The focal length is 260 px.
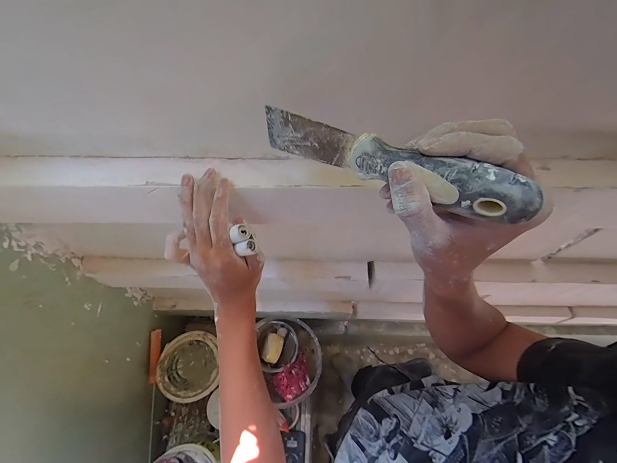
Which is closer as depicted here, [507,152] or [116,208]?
[507,152]

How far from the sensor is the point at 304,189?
285 millimetres

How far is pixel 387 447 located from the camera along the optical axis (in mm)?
370

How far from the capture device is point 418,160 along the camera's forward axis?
0.511 feet

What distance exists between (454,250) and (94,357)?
0.732 meters

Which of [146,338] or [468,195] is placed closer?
[468,195]

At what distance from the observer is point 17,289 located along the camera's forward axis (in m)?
0.421

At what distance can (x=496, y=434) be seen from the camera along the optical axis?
25.6 cm

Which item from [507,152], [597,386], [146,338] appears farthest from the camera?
[146,338]

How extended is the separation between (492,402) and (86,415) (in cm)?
75.3

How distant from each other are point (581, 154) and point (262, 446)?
0.464 m

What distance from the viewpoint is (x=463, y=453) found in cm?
26.7

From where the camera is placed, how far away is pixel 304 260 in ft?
1.789

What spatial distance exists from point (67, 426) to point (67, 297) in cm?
25.7

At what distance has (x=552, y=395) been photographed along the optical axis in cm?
24.6

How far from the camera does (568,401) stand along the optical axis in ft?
0.764

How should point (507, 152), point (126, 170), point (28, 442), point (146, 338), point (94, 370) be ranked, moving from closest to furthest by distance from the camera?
point (507, 152) → point (126, 170) → point (28, 442) → point (94, 370) → point (146, 338)

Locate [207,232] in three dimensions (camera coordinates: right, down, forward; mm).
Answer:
(-107, 1, 277)

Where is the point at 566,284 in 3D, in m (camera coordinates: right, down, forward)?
(0.484, 0.099, 0.494)

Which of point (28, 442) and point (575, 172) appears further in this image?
point (28, 442)

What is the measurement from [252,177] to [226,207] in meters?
0.045

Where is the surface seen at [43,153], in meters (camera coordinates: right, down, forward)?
(-0.303, -0.089, 0.301)

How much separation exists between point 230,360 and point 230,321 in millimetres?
45
